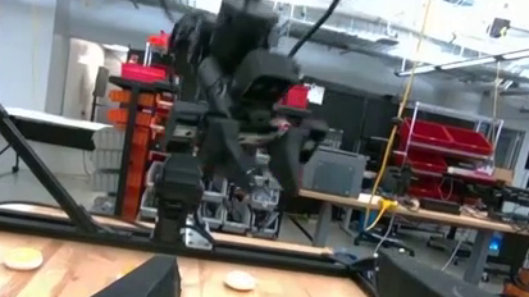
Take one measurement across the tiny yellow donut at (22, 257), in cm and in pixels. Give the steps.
Actual size ~ 5.3 cm
Edge pixels: (4, 258), (42, 258)
Size in pixels = 42 - 4 = 38 px
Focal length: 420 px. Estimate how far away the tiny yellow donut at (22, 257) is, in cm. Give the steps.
Distance from the camera = focal length * actual size / size in pixels = 420 * 5.3 / 38 = 58.6 cm
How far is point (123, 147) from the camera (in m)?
2.64
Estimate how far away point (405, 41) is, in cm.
486.2
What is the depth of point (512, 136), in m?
4.83
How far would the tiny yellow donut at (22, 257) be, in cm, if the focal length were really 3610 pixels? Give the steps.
Distance from the camera = focal length * actual size / size in pixels = 3610 * 5.3 / 38 = 503.5 cm
